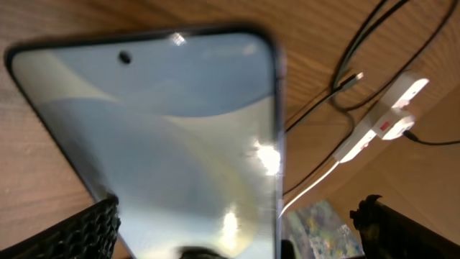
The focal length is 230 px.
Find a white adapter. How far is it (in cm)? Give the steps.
Location: (387, 121)
Edge pixels: (370, 109), (400, 135)
Apparent size = sqrt((400 - 370)^2 + (135 - 109)^2) = 40 px
Real size: about 6.6 cm
Depth = focal length * real size / apparent size = 230 * 6.6 / 40 = 38.0 cm
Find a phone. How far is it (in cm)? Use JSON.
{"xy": [155, 103], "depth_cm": 6.2}
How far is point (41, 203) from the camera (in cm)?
19.0
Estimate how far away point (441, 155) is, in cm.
65.3
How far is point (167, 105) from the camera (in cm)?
6.2
